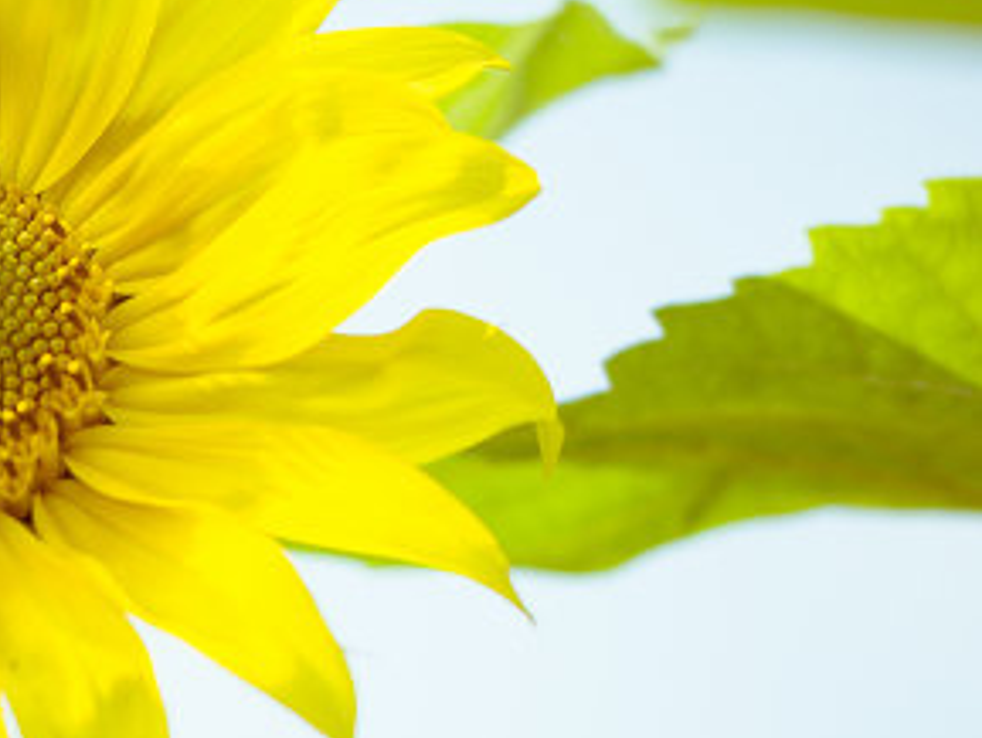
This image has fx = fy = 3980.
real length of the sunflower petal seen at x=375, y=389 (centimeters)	5.1
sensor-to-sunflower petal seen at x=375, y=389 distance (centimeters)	46.8
